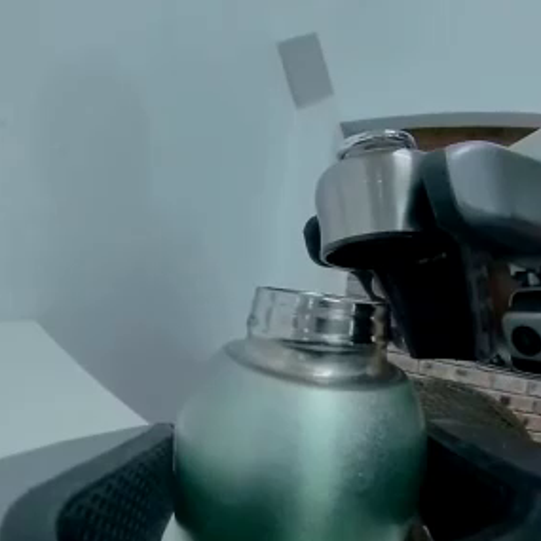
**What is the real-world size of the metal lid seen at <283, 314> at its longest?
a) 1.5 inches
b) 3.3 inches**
a

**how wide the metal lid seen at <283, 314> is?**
0.5 inches.

